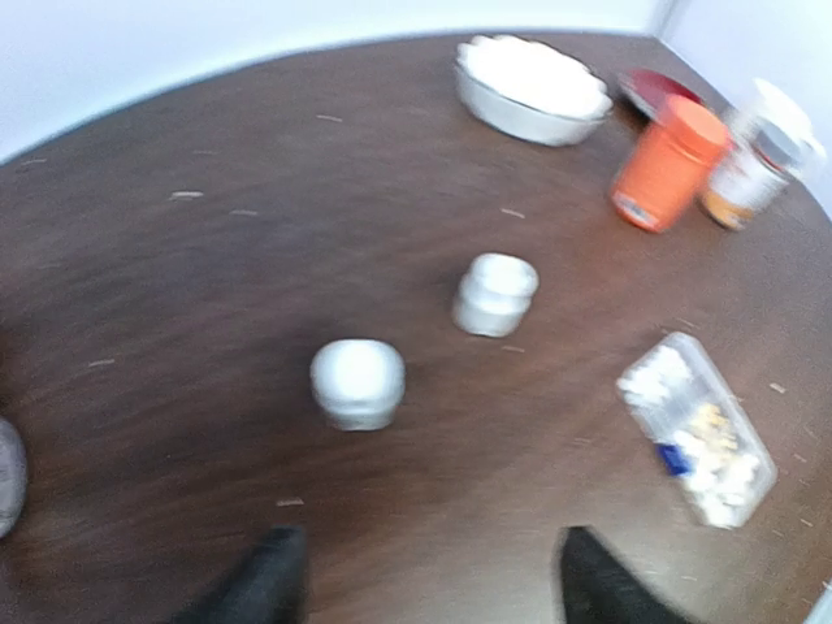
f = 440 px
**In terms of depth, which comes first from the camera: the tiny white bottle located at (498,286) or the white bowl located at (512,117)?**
tiny white bottle

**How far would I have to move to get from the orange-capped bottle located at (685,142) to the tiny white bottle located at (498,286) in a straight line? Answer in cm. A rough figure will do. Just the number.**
19

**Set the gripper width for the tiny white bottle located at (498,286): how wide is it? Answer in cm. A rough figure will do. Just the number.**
4

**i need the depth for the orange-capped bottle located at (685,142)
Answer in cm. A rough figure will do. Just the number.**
26

